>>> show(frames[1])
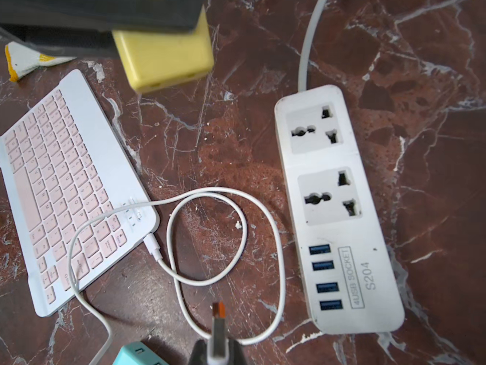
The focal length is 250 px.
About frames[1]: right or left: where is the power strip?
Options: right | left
right
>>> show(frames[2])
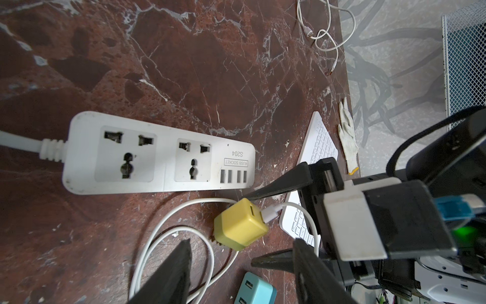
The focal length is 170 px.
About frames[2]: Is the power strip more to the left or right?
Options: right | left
left
